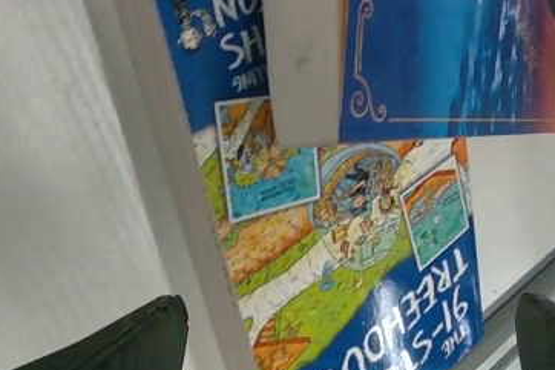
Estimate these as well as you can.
Would the book at pixel column 342, row 247 remain out ahead of the end effector after it moves 1 inch forward? (yes/no) Yes.
Sighting down the gripper, is the book at pixel column 342, row 247 within 1.3 inches of that line? (yes/no) No.
